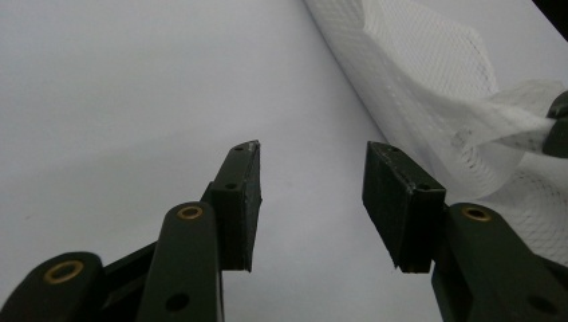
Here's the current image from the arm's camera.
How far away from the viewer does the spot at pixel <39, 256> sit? Approx. 4.6in
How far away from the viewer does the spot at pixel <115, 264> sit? Approx. 2.6in
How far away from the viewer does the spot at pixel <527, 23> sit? Approx. 16.3in
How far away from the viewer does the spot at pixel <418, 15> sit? Approx. 12.5in
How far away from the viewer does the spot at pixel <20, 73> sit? Approx. 5.6in
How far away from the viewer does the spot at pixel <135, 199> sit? Approx. 5.5in
